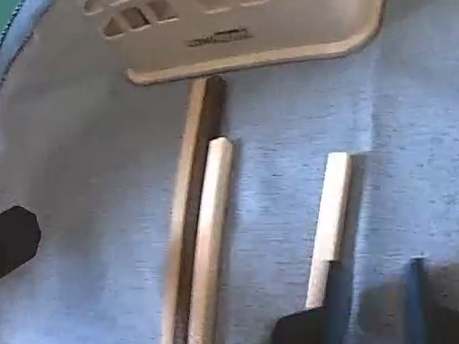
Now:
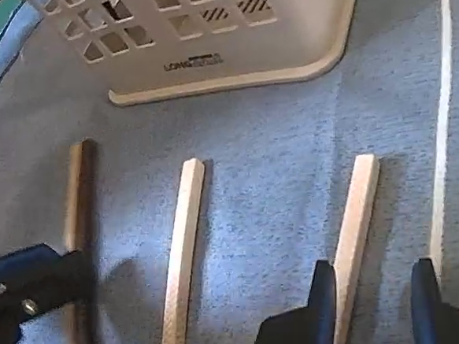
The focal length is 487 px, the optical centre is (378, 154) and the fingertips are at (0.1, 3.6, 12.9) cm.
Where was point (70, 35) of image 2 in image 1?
[89, 10]
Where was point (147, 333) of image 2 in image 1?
[173, 323]
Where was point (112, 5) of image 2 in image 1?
out of view
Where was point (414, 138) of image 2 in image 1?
[456, 116]
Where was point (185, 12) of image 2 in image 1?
out of view
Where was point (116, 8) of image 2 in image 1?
out of view
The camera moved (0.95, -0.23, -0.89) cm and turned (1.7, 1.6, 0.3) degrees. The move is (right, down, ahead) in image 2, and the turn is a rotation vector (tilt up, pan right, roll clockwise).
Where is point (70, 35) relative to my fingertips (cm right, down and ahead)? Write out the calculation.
In image 1: (89, 10)
Lens distortion: too large to triangulate
Depth ≈ 19.8 cm
Right of the camera ≈ -15.1 cm
Down from the camera ≈ -5.8 cm
From the fingertips = (right, down, depth) − fingertips = (-15.1, -5.8, 19.8) − (0.1, 3.6, 12.9) = (-15.2, -9.4, 6.9) cm
Between the fingers? no
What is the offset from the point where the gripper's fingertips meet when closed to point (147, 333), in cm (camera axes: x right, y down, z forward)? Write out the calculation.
In image 1: (173, 323)
Lens distortion: too large to triangulate
Depth ≈ 15.4 cm
Right of the camera ≈ -8.4 cm
Down from the camera ≈ 6.5 cm
From the fingertips = (right, down, depth) − fingertips = (-8.4, 6.5, 15.4) − (0.1, 3.6, 12.9) = (-8.5, 2.9, 2.5) cm
Between the fingers? no
